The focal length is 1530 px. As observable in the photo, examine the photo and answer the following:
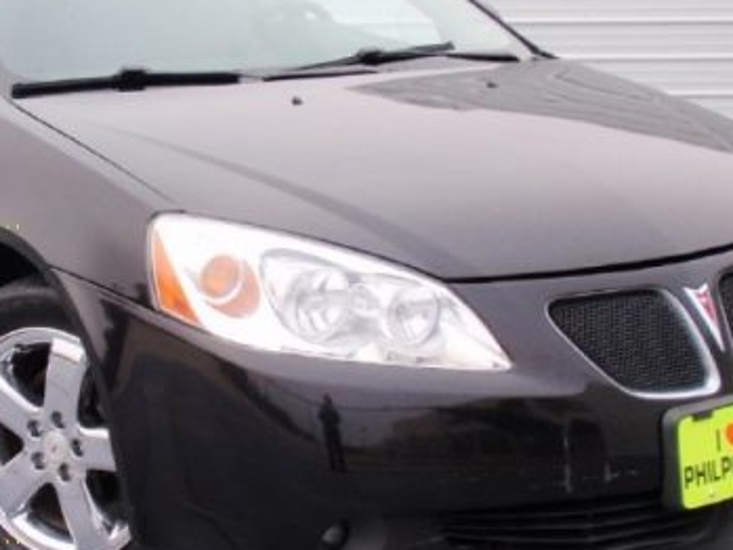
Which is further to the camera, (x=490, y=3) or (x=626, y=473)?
(x=490, y=3)

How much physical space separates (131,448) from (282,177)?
0.60 meters

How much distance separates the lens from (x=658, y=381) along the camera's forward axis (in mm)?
2819

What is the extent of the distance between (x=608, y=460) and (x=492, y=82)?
4.45 feet

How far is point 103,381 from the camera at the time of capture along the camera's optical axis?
9.48 ft

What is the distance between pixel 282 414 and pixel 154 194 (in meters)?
0.54

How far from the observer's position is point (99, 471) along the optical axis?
3.12 meters

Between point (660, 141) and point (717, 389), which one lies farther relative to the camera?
point (660, 141)

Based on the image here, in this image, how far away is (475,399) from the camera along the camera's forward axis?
267 cm

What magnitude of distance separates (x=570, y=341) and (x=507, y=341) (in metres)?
0.12

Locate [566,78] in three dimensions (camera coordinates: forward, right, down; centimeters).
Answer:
(398, 51, -50)

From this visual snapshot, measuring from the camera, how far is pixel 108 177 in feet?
9.87

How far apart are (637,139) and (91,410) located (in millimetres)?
1323

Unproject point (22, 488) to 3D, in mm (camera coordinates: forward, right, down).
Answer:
(3226, -738, 457)

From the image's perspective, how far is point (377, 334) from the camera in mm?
2725

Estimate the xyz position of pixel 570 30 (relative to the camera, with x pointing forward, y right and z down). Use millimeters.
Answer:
(9170, 1196, -1442)

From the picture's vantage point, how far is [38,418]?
317 cm

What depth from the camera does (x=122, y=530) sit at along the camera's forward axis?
10.1 feet

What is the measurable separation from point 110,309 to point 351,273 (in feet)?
1.59

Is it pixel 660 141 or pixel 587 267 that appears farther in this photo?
pixel 660 141

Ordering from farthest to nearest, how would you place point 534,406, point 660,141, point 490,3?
point 490,3, point 660,141, point 534,406

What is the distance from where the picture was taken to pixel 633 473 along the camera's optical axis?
9.05ft

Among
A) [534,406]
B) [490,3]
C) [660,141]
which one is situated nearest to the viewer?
[534,406]
